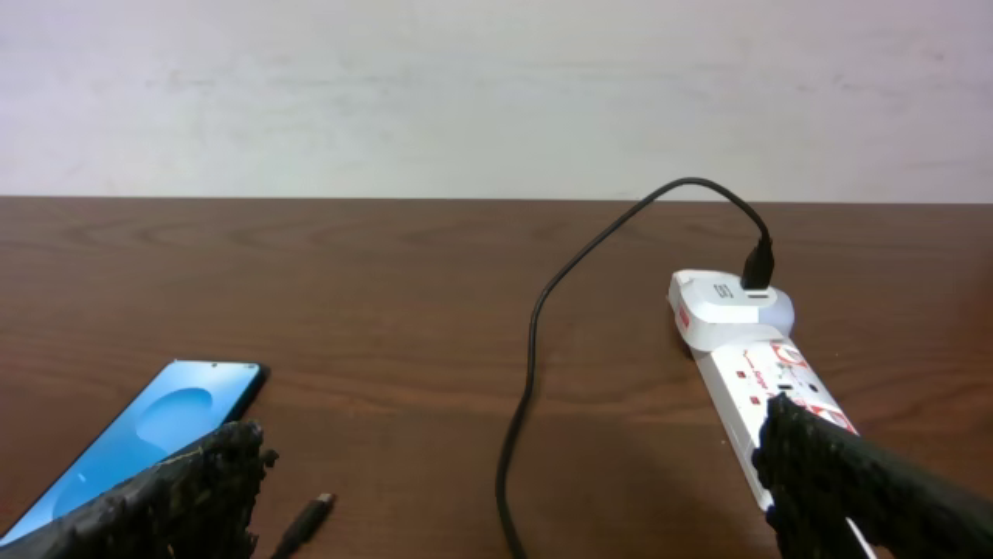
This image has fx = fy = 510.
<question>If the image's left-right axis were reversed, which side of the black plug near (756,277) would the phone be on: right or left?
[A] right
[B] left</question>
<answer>A</answer>
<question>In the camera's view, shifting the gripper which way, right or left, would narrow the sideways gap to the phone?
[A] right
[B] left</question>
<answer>B</answer>
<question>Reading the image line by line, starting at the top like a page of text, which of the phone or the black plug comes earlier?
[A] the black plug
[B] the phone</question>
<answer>A</answer>
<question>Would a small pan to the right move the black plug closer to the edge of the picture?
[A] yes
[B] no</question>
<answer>B</answer>
